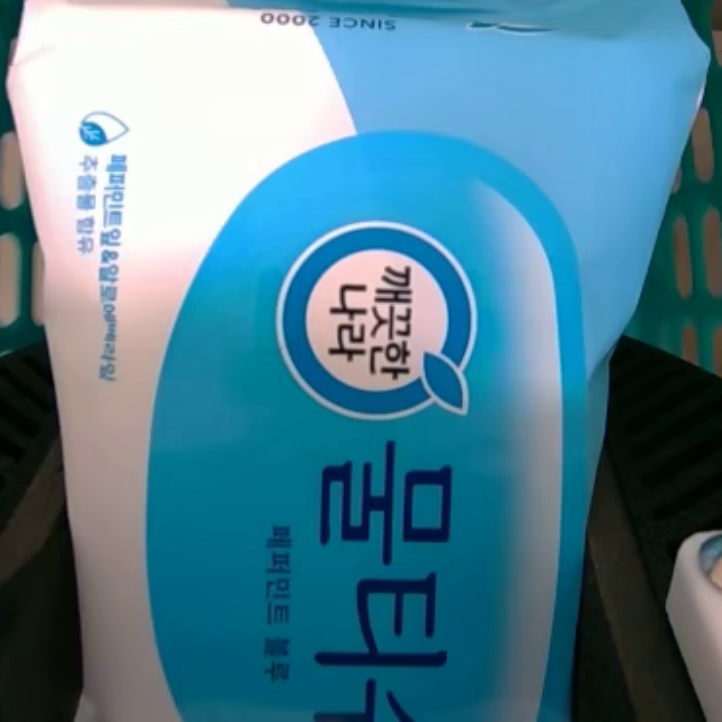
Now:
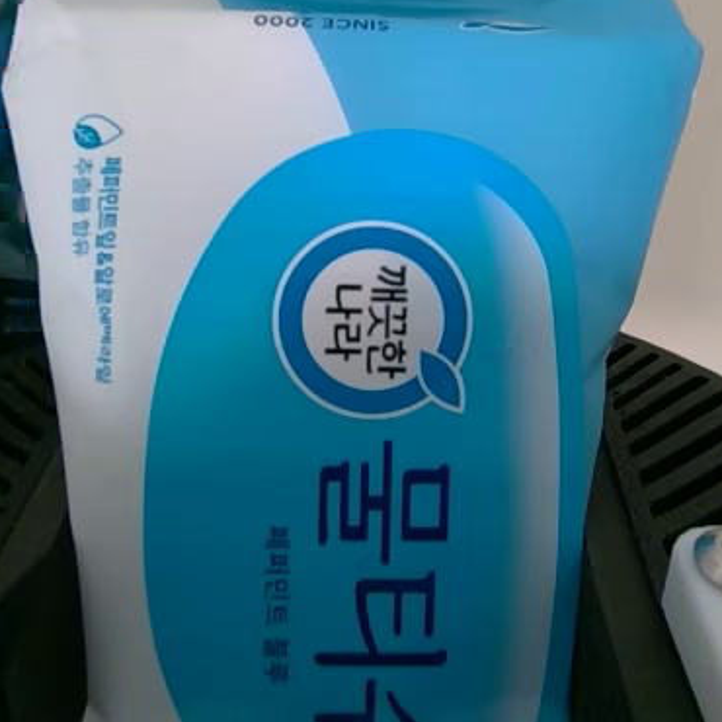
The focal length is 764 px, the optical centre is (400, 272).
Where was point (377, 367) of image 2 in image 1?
moved
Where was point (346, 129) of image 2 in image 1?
moved
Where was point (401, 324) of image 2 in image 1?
moved
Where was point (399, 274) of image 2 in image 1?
moved
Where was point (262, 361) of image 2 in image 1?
moved
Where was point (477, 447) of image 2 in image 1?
moved
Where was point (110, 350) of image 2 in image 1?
moved
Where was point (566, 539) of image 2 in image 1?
moved
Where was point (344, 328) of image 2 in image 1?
moved
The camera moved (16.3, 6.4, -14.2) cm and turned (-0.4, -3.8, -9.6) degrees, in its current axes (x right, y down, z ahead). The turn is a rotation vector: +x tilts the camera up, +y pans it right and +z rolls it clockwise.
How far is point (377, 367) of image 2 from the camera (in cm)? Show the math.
Match in image 1: it moved, so can't triangulate
Estimated depth ≈ 8.0 cm
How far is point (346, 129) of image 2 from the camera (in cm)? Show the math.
Match in image 1: it moved, so can't triangulate
Estimated depth ≈ 7.9 cm
